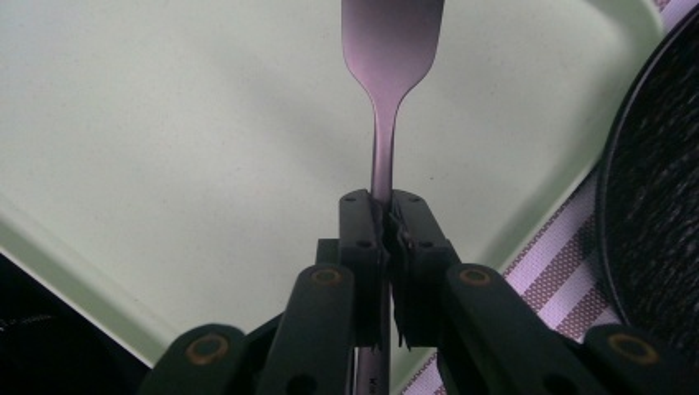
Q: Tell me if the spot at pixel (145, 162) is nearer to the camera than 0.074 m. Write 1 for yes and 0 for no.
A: 0
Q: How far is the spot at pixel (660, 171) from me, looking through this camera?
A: 0.146 m
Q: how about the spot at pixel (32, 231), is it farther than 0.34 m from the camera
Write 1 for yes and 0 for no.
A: 0
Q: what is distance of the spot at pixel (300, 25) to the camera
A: 0.169 m
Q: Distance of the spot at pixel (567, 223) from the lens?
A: 0.167 m
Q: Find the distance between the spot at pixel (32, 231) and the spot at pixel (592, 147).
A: 0.283 m
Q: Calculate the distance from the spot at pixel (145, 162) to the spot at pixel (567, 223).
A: 0.211 m
